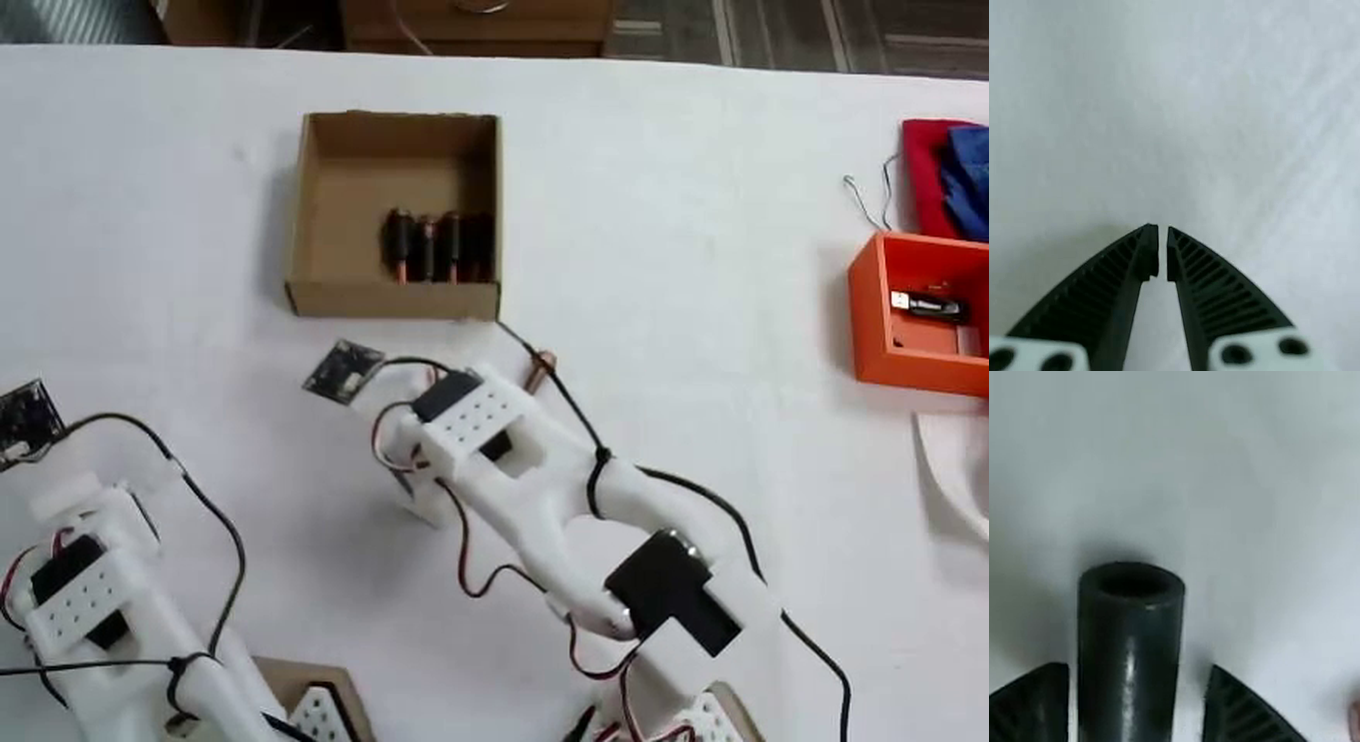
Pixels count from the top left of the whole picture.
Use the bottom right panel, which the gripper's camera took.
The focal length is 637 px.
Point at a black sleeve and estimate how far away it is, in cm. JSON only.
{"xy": [1132, 654], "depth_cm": 11.0}
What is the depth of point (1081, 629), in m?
0.12
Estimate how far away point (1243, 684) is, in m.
0.12
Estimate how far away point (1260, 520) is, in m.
0.11
